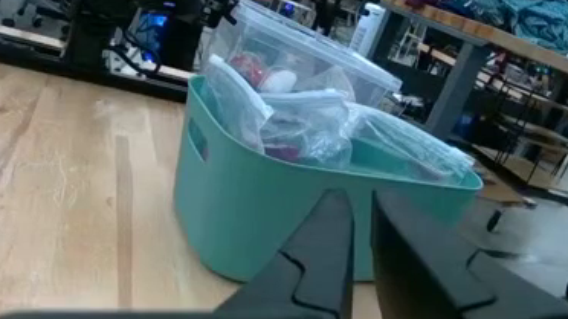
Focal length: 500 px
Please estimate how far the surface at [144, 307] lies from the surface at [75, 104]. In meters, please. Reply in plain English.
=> The distance is about 0.360m.
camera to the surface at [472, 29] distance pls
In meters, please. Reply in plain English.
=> It's 1.481m away.
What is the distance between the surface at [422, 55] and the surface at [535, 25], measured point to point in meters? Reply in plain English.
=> About 0.642m apart.
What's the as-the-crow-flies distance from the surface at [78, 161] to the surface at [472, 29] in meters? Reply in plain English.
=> roughly 1.317m
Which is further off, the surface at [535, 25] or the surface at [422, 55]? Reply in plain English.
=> My answer is the surface at [422, 55].
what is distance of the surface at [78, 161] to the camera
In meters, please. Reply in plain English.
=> 0.505m or so.
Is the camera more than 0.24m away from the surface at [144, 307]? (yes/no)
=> yes
